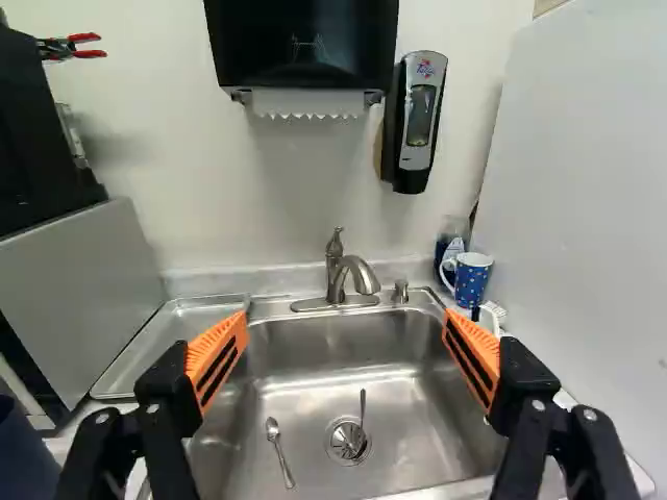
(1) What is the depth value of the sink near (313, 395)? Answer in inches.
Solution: 27.3 inches
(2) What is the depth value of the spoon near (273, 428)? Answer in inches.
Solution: 24.0 inches
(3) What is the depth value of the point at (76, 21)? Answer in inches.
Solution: 18.6 inches
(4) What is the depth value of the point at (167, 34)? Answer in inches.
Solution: 20.1 inches
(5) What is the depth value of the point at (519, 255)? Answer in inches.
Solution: 22.4 inches
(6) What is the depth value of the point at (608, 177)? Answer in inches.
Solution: 14.9 inches
